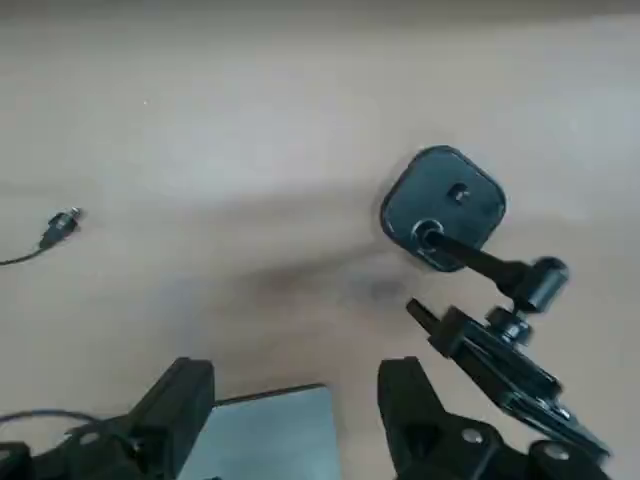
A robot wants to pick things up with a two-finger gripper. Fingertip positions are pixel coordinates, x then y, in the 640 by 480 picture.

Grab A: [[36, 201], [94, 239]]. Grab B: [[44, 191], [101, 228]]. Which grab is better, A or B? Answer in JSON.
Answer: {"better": "A", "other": "slips"}

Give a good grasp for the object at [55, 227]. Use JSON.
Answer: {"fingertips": [[42, 216], [76, 240]]}

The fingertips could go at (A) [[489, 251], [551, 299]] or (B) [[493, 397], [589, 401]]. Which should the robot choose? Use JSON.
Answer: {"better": "A", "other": "slips"}

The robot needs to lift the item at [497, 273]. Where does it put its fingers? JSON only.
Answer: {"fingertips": [[513, 443], [571, 353]]}

